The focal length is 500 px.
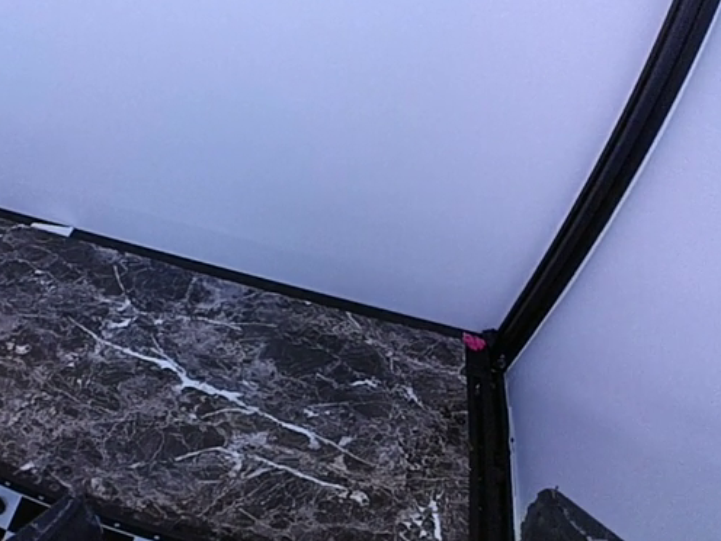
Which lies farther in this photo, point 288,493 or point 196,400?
point 196,400

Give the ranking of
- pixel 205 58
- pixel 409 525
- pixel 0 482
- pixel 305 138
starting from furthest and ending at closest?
pixel 305 138 → pixel 205 58 → pixel 409 525 → pixel 0 482

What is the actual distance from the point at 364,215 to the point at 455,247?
0.347ft

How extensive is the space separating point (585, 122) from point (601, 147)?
0.032 m

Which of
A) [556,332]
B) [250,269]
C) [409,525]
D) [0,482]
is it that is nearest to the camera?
[0,482]

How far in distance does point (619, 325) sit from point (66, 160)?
604 millimetres

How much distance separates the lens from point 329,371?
48.9 centimetres

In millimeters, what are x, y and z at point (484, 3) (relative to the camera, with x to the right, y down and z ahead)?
(108, -222, 370)

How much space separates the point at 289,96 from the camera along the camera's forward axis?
0.441 metres

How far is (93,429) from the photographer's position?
370 mm

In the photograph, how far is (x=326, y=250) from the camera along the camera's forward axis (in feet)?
1.806

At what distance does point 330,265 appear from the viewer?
56.3cm

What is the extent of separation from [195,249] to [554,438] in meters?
0.447

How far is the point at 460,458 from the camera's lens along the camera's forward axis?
45.1cm

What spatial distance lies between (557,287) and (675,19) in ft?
0.996

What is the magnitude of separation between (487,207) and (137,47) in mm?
382

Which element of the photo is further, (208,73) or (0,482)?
(208,73)

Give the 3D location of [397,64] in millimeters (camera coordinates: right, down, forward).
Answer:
(35, -180, 414)

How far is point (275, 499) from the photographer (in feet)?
1.233

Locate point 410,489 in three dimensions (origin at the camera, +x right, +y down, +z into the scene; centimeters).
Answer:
(4.7, 19.3, 41.4)

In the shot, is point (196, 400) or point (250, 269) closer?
point (196, 400)

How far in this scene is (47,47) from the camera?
0.409 meters

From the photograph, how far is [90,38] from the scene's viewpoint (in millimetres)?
405
